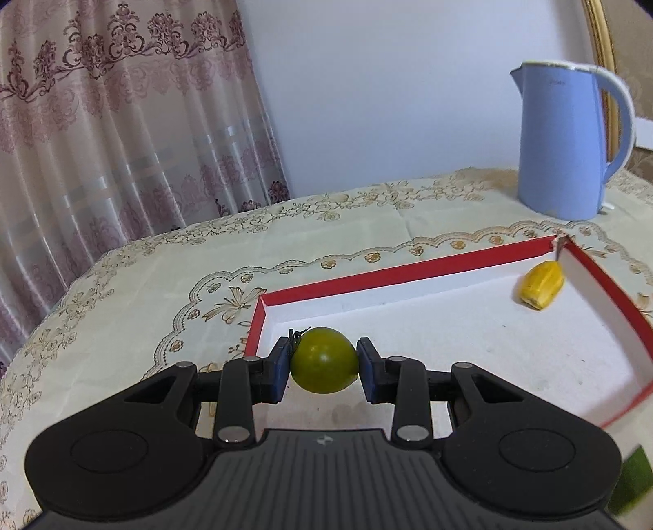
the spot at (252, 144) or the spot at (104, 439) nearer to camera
the spot at (104, 439)

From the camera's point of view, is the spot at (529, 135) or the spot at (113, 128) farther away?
the spot at (113, 128)

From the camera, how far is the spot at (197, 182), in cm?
about 95.3cm

